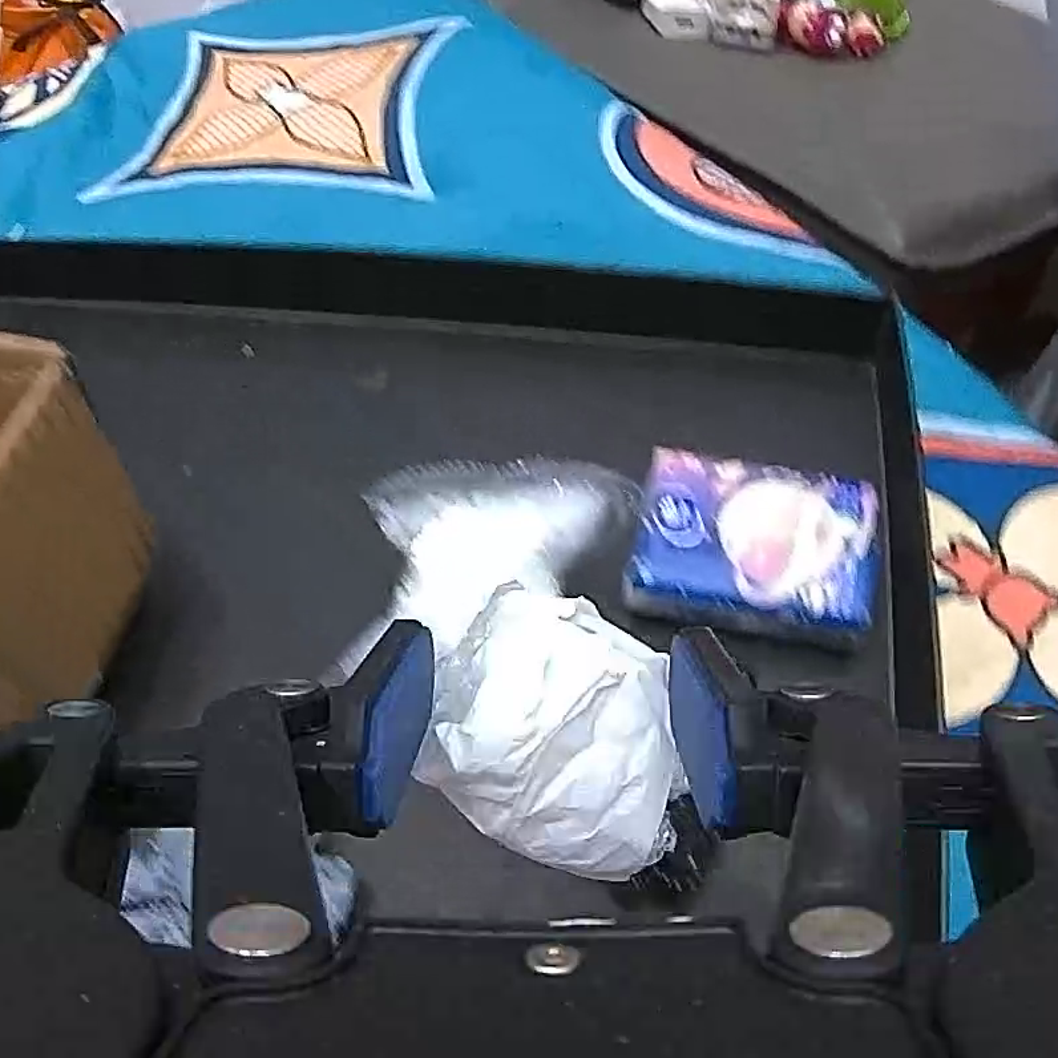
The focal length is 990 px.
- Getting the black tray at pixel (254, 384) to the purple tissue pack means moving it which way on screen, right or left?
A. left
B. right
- B
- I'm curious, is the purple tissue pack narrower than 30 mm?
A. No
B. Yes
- A
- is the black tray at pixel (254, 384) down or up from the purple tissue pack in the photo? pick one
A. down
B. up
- B
